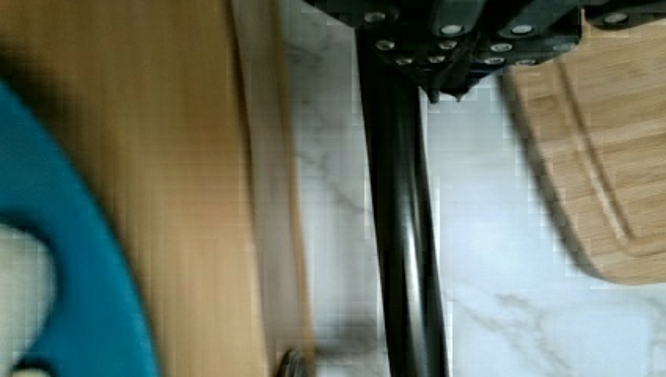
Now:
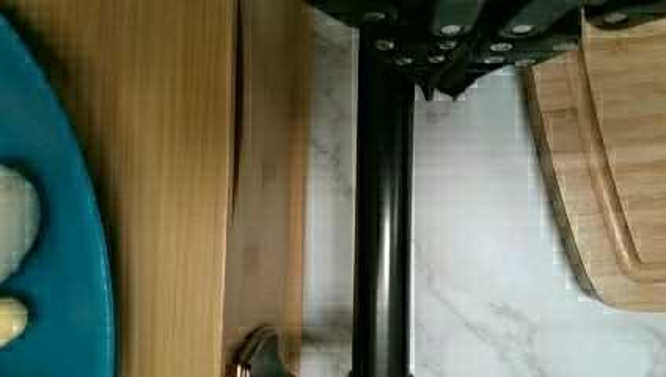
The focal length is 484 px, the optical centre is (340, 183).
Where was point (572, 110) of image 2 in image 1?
[551, 98]
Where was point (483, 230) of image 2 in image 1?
[479, 223]
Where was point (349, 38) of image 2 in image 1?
[325, 49]
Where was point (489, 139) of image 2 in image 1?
[474, 134]
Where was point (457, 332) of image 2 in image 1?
[467, 327]
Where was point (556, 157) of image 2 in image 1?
[542, 145]
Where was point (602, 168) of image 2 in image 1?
[587, 151]
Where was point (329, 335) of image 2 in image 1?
[341, 348]
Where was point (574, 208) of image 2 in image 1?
[565, 192]
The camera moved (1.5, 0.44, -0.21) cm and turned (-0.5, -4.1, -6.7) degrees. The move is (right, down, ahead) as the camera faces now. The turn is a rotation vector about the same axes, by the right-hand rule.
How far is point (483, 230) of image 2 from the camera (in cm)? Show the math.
Same point in image 1: (479, 223)
Lens distortion: small
Corrected for the turn = (479, 223) rotated by (0.5, 4.1, 6.7) degrees = (512, 238)
Disparity in x = 512 − 483 = 29 px
Pixels from centre = 512 − 340 = 172 px
Depth = (focal length × move right − pixels from centre × move ahead) ÷ disparity = (484 × 1.5 − 172 × (-0.21)) ÷ 29 = (726 − (-36.12)) ÷ 29 = 762.12 ÷ 29 = 26.3 cm
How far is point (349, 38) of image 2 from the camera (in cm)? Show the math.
Same point in image 1: (325, 49)
Lens distortion: small
Corrected for the turn = (325, 49) rotated by (0.5, 4.1, 6.7) degrees = (376, 45)
Disparity in x = 376 − 349 = 27 px
Pixels from centre = 376 − 340 = 36 px
Depth = (focal length × move right − pixels from centre × move ahead) ÷ disparity = (484 × 1.5 − 36 × (-0.21)) ÷ 27 = (726 − (-7.56)) ÷ 27 = 733.56 ÷ 27 = 27.2 cm
